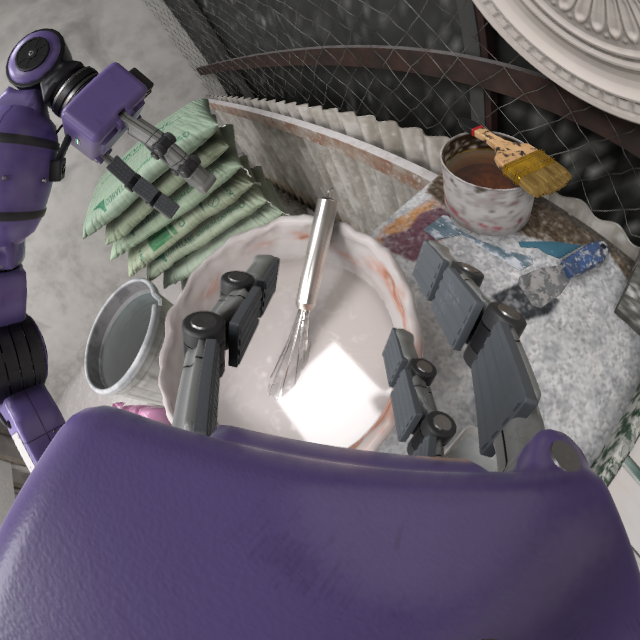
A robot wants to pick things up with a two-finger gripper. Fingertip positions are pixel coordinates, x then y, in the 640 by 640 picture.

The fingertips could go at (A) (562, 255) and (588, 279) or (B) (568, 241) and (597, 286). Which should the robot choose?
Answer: A

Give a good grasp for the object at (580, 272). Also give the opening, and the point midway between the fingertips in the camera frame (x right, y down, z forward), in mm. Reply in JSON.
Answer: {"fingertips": [[574, 246], [596, 276]], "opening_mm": 52, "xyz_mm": [351, -78, 293]}

